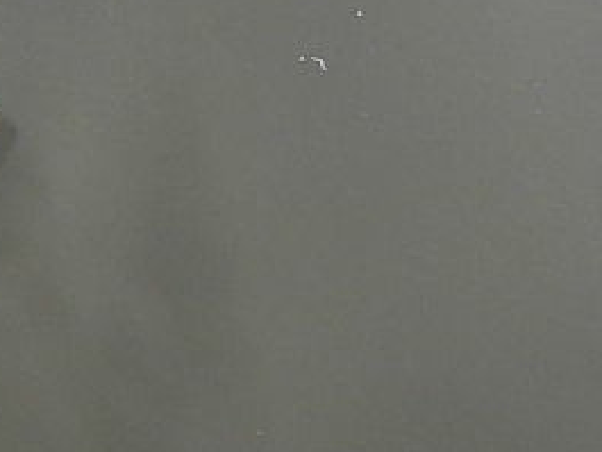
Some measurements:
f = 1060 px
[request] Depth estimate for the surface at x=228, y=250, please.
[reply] Estimated at 39.6 cm.
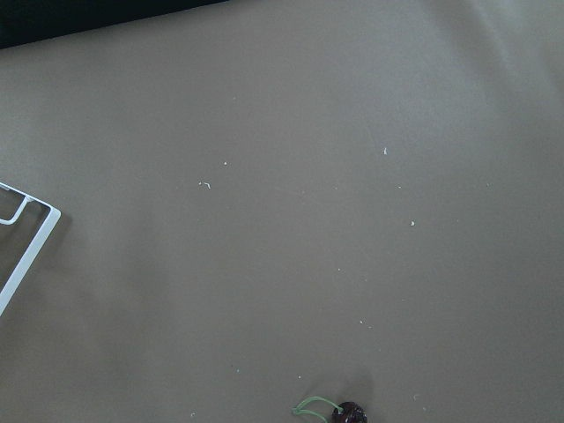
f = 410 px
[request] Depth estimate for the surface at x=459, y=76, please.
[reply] Estimated at 40.3 cm.
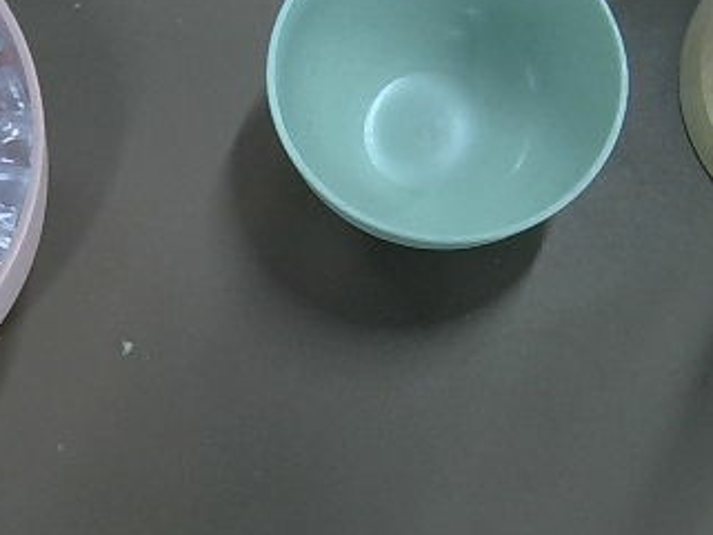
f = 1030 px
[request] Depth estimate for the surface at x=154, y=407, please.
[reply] Estimated at 40.9 cm.
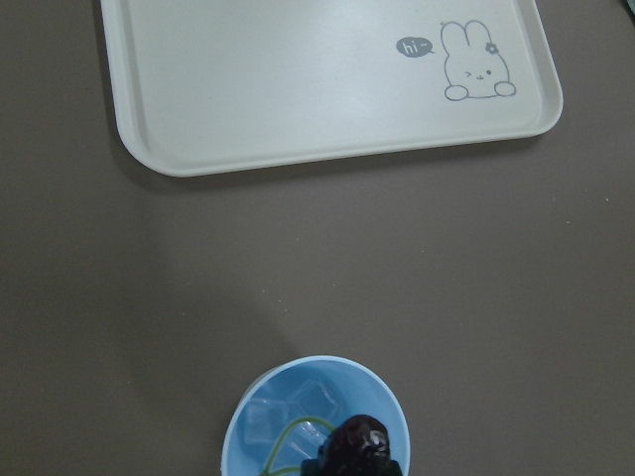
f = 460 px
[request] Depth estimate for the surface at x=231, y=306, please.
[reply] Estimated at 26.7 cm.
